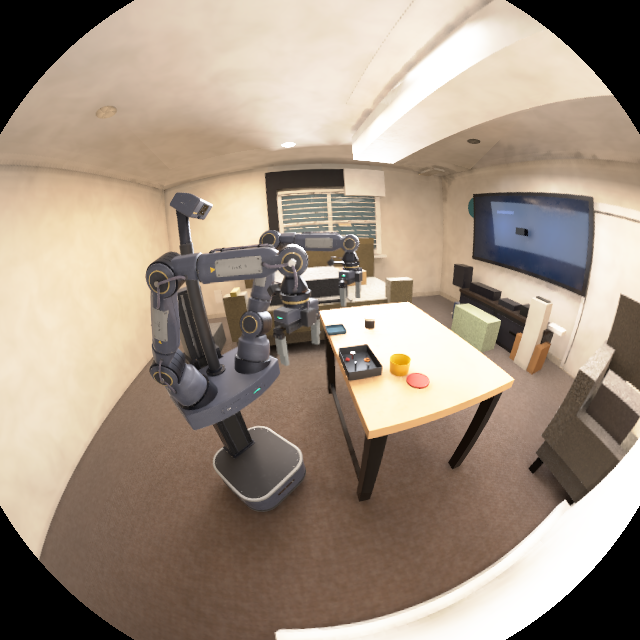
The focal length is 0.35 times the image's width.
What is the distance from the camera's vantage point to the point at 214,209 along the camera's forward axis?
3.329m

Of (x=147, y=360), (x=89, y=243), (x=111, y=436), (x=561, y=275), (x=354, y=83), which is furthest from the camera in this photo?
(x=147, y=360)

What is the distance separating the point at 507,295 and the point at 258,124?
13.530 ft

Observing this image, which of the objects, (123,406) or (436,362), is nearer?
(436,362)

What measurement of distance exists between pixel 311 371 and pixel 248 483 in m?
1.484

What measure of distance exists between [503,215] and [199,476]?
470.7 cm

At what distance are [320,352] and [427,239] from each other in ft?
11.032

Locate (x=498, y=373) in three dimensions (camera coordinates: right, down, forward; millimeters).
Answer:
(893, 268, 842)

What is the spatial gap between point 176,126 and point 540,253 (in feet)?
14.490

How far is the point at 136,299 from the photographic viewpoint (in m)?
2.432

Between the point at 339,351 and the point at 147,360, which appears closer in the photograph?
the point at 339,351

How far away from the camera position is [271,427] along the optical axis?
65.01 inches

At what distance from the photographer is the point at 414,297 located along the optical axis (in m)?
4.493

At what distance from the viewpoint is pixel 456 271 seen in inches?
128.02

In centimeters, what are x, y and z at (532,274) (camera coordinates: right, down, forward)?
(295.5, -63.3, 204.9)

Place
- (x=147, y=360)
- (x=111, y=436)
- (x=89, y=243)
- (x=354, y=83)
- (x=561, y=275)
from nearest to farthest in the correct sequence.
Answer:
(x=354, y=83)
(x=111, y=436)
(x=89, y=243)
(x=561, y=275)
(x=147, y=360)

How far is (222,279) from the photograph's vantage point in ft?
1.480

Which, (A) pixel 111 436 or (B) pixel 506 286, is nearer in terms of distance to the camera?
(A) pixel 111 436

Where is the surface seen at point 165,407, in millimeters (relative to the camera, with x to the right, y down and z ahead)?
(-1590, 901, 1787)

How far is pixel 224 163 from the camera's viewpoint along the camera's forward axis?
2601mm

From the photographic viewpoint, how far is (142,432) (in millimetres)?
1433

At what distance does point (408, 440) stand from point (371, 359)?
88.1cm

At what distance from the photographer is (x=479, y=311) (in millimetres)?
2523
